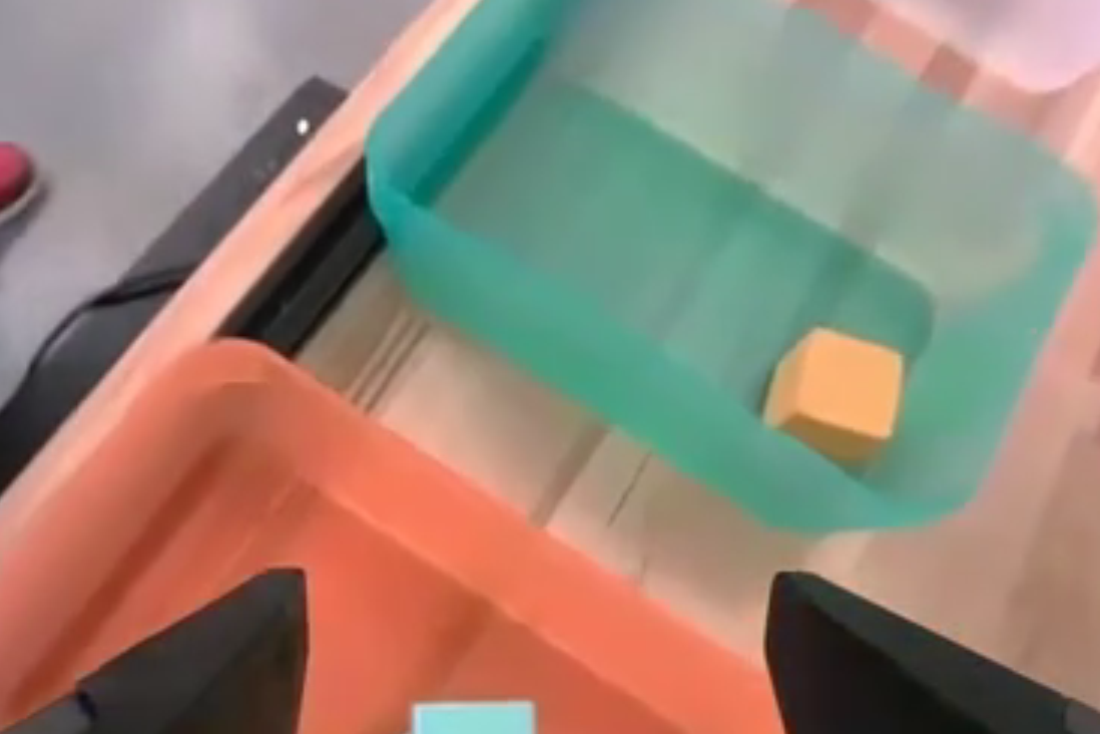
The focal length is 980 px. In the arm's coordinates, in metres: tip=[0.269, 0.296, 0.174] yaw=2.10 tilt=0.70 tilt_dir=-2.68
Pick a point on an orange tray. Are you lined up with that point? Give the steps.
Orange tray: at (241, 482)
Going straight down, the gripper lands at: (479, 723)
Offset right in the picture ≈ -0.070 m
Offset up in the picture ≈ 0.074 m
Picture right, in the arm's axes = (cos(yaw), sin(yaw)) = (cos(2.10), sin(2.10)) = (-0.505, 0.863)
Picture up, in the arm's axes = (-sin(yaw), cos(yaw)) = (-0.863, -0.505)
Move = offset right · picture right + offset up · picture up = -0.070 · (-0.505, 0.863) + 0.074 · (-0.863, -0.505) = (-0.029, -0.098) m
Goal = tip + move = (0.269, 0.296) + (-0.029, -0.098) = (0.240, 0.198) m
Distance to move = √((-0.029)² + (-0.098)²) = 0.102 m
Lined up (within 0.02 m)? 0.102 ≥ 0.02, so no
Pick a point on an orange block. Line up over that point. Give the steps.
Orange block: at (837, 377)
Going straight down, the gripper lands at: (479, 723)
Offset right in the picture ≈ 0.109 m
Offset up in the picture ≈ 0.102 m
Picture right, in the arm's axes = (cos(yaw), sin(yaw)) = (cos(2.10), sin(2.10)) = (-0.505, 0.863)
Picture up, in the arm's axes = (-sin(yaw), cos(yaw)) = (-0.863, -0.505)
Move = offset right · picture right + offset up · picture up = 0.109 · (-0.505, 0.863) + 0.102 · (-0.863, -0.505) = (-0.143, 0.043) m
Goal = tip + move = (0.269, 0.296) + (-0.143, 0.043) = (0.126, 0.339) m
Distance to move = √((-0.143)² + 0.043²) = 0.149 m
Lined up before the move (within 0.02 m)? 0.149 ≥ 0.02, so no
